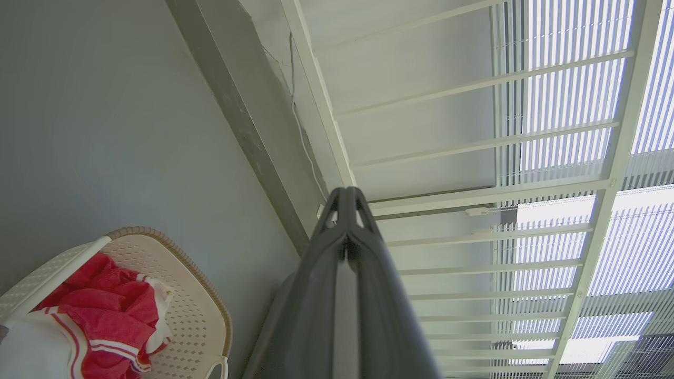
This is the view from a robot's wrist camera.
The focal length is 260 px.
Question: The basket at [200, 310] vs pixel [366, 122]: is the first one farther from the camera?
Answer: no

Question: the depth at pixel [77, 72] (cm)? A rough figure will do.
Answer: approximately 37 cm

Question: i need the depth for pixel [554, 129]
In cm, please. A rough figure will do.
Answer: approximately 72 cm

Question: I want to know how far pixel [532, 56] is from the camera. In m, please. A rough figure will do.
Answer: approximately 0.67 m

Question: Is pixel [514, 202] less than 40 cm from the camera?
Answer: no

